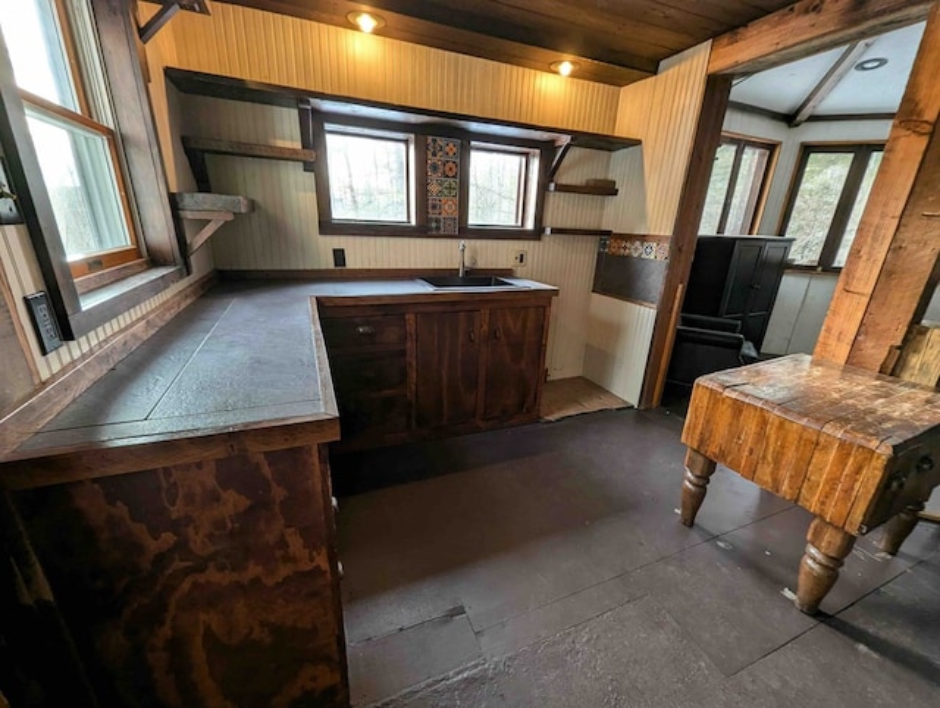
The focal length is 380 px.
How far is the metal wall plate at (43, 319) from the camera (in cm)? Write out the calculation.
Edge pixels: (34, 293), (53, 352)
Actual size ≈ 13.2 cm
Size in pixels = sqrt((53 - 34)^2 + (352 - 293)^2) = 62 px
Depth = focal length * actual size / size in pixels = 380 * 13.2 / 62 = 80.9 cm
